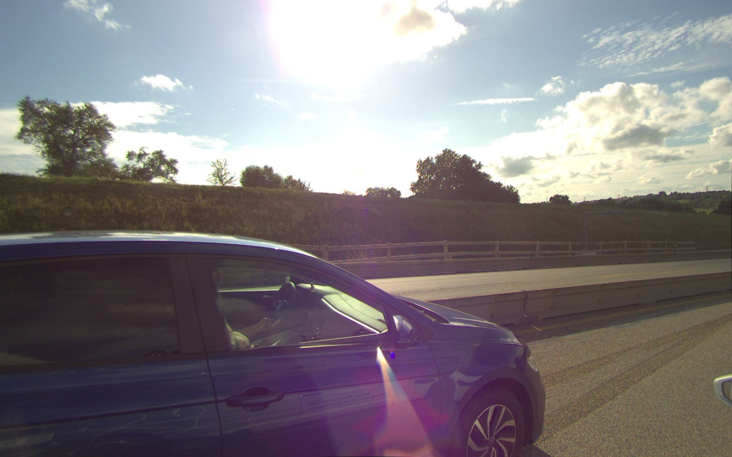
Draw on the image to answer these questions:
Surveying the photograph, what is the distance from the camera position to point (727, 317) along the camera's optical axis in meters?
6.70

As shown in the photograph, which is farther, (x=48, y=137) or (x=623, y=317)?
(x=48, y=137)

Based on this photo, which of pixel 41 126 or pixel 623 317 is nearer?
pixel 623 317

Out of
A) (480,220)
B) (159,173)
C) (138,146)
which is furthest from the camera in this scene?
(480,220)

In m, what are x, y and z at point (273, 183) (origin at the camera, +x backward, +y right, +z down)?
(-62.09, -15.85, -7.60)

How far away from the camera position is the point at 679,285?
9.25 meters

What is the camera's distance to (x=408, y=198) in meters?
65.5

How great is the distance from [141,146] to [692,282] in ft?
191

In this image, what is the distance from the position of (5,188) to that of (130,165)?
17679 millimetres

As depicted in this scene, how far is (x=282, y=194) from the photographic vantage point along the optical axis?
174ft

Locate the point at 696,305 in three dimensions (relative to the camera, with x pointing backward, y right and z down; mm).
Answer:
(-7686, 6716, 1462)

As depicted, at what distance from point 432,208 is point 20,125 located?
61.7 m

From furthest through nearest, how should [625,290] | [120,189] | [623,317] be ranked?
[120,189] > [625,290] > [623,317]

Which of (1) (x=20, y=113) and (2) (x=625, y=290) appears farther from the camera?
(1) (x=20, y=113)

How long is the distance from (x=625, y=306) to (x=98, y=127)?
6545cm

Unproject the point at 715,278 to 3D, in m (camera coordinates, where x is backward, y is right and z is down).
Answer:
(-10.43, 9.64, 1.26)

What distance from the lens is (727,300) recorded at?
27.5 ft

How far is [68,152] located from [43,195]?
18672mm

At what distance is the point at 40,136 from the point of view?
5036 centimetres

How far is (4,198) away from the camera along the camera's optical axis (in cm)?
3512

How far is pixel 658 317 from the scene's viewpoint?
6.57 m

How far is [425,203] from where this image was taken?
217 feet

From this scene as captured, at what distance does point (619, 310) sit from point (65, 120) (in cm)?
6382
